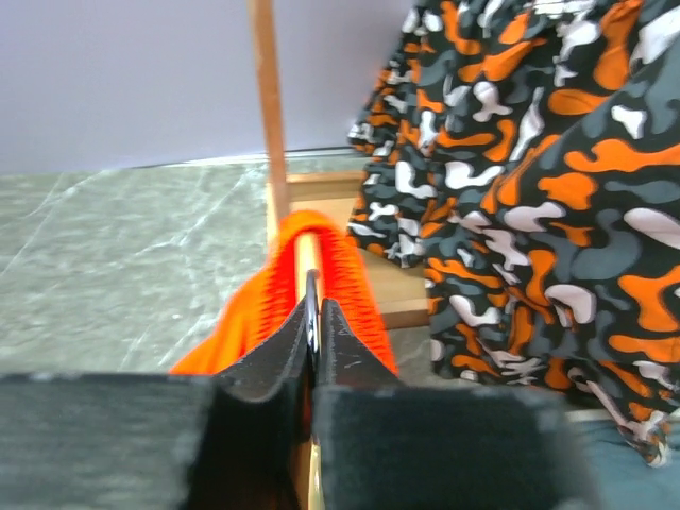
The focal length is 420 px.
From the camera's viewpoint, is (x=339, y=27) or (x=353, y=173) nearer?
(x=339, y=27)

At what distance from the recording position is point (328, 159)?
72.5cm

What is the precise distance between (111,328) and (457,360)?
0.451 m

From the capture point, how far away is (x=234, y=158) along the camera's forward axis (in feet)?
2.323

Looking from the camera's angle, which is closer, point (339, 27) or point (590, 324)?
point (590, 324)

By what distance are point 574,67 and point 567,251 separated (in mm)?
128

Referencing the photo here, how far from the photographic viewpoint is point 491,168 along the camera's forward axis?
14.97 inches

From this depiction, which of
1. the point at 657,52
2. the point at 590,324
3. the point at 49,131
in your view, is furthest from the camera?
the point at 49,131

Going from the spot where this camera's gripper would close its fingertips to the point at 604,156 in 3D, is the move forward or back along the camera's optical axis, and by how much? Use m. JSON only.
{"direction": "forward", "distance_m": 0.087}

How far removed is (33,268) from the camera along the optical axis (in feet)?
1.926

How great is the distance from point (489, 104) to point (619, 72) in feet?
0.306

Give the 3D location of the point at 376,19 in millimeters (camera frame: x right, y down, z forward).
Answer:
(51, -320, 556)

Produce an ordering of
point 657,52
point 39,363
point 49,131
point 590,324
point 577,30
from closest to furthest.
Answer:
point 657,52
point 577,30
point 590,324
point 39,363
point 49,131

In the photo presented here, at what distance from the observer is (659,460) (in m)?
0.375

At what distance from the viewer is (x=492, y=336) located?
446 mm

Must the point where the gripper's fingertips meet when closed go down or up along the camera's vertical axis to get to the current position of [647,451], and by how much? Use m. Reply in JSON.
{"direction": "down", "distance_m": 0.146}

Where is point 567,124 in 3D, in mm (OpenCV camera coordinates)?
(172, -99, 309)

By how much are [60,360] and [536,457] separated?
62.4 cm

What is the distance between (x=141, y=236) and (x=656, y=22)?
2.036 feet

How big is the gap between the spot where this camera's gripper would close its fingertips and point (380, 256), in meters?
0.463

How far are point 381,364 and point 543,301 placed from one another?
12.36 inches

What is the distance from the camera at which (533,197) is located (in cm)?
29.3

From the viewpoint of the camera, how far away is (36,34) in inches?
19.93

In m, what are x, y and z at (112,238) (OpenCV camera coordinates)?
(-0.338, -0.029, 0.617)

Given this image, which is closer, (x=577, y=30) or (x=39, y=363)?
(x=577, y=30)

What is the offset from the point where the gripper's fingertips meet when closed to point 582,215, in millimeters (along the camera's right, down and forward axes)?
(164, -45, 117)

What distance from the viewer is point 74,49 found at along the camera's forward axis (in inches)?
20.78
